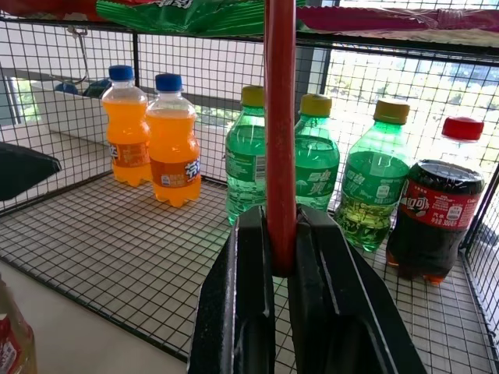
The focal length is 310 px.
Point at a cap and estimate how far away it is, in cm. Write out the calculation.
Pixel: (392, 111)
Edges: (376, 107), (408, 114)
Apparent span = sqrt((408 - 376)**2 + (114 - 107)**2) = 33 px
Physical span ~ 2.9 cm
Depth = focal length * physical span / apparent span = 310 * 2.9 / 33 = 27.2 cm
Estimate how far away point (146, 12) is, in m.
0.195
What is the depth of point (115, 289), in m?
0.266
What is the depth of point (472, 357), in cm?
22.9
